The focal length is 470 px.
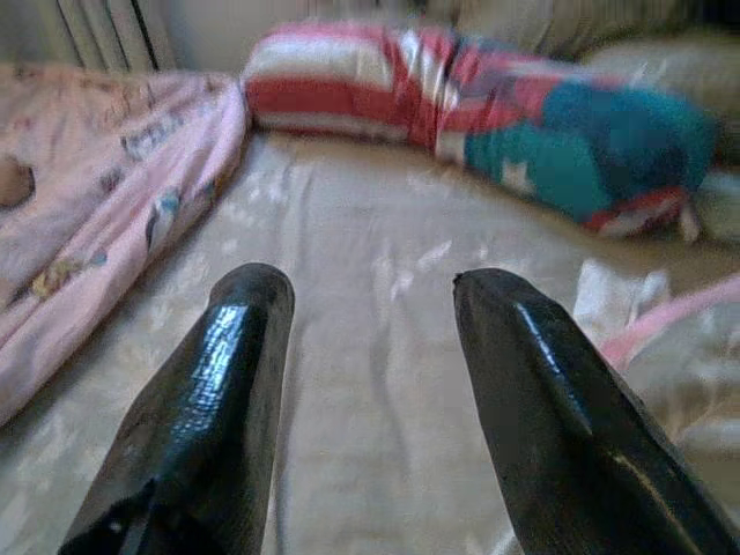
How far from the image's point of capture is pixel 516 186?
2.352ft

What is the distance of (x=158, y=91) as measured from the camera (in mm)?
997

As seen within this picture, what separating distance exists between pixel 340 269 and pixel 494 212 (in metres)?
0.266

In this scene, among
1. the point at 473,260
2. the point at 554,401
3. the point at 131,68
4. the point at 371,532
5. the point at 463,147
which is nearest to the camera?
the point at 554,401

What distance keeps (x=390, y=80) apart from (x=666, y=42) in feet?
1.629

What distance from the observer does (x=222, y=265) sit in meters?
0.629

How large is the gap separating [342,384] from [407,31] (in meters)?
0.660

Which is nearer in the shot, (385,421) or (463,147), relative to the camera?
(385,421)

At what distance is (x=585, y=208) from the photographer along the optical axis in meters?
0.646

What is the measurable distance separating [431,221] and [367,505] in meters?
0.428

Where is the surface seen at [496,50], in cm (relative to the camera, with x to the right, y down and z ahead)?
(20.5, -36.4, 74.8)

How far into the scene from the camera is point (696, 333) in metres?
0.412

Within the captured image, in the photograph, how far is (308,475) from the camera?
1.350 ft

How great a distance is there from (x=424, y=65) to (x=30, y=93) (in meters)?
0.880

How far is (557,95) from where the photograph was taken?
25.31 inches

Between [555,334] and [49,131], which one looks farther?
[49,131]

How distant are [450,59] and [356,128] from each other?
0.206 meters

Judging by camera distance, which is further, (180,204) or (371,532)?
(180,204)

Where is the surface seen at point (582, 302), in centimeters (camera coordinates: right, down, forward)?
(25.0, 3.1, 54.7)

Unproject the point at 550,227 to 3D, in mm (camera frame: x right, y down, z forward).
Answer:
(268, -72, 686)

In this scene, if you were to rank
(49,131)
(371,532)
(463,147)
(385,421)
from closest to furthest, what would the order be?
1. (371,532)
2. (385,421)
3. (463,147)
4. (49,131)

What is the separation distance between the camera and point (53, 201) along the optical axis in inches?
25.58

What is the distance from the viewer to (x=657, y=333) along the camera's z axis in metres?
0.430
